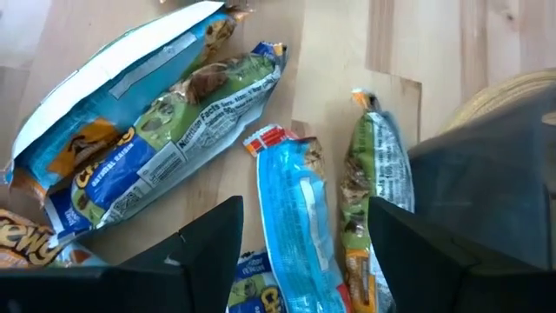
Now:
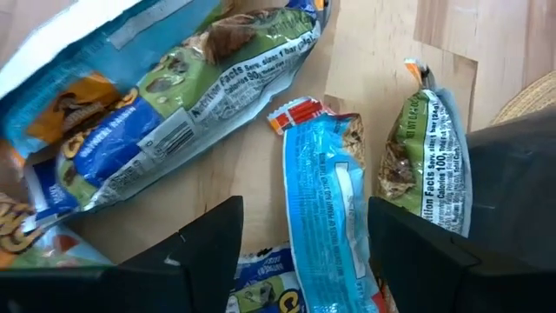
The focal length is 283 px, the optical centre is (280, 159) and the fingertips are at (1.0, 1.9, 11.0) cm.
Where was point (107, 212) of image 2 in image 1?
[113, 230]
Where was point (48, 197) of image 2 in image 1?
[64, 220]
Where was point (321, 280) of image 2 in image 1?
[292, 274]
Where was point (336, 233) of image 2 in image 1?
[302, 235]
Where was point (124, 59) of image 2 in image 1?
[122, 105]
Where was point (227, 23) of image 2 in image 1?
[204, 71]
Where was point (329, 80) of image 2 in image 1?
[295, 107]
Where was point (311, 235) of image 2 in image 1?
[282, 237]
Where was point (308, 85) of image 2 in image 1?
[277, 113]
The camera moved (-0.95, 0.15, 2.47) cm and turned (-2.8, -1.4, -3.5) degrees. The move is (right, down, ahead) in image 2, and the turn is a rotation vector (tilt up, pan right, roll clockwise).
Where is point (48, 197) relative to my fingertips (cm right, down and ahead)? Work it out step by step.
In image 1: (64, 220)
Lens distortion: small
Without the rotation = (64, 220) rotated by (2.8, 1.4, 3.5) degrees = (74, 192)
Parallax in x = 74 - 48 = 26 px
Pixels from centre = 74 - 280 = -206 px
Depth = (focal length · move right - pixels from centre · move ahead) / parallax = (283 · (-0.95) - (-206) · 2.47) / 26 = (-268.85 - (-508.82)) / 26 = 239.97 / 26 = 9.2 cm
Right of the camera = (x - centre x) · depth / focal length = (48 - 280) · 9.2 / 283 = -7.5 cm
Down from the camera = (y - centre y) · depth / focal length = (197 - 159) · 9.2 / 283 = 1.2 cm
Offset = (right, down, depth) - fingertips = (-7.5, 1.2, 9.2) - (1.0, 1.9, 11.0) = (-8.5, -0.7, -1.8) cm
Between the fingers? no
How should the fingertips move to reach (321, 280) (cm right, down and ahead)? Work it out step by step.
In image 1: (292, 274)
Lens distortion: small
Without the rotation = (292, 274) rotated by (2.8, 1.4, 3.5) degrees = (292, 259)
Parallax in x = 292 - 321 = -29 px
Pixels from centre = 292 - 280 = 12 px
Depth = (focal length · move right - pixels from centre · move ahead) / parallax = (283 · (-0.95) - 12 · 2.47) / (-29) = (-268.85 - 29.64) / (-29) = -298.49 / (-29) = 10.3 cm
Right of the camera = (x - centre x) · depth / focal length = (321 - 280) · 10.3 / 283 = 1.5 cm
Down from the camera = (y - centre y) · depth / focal length = (280 - 159) · 10.3 / 283 = 4.4 cm
Offset = (right, down, depth) - fingertips = (1.5, 4.4, 10.3) - (1.0, 1.9, 11.0) = (0.5, 2.5, -0.7) cm
Between the fingers? no
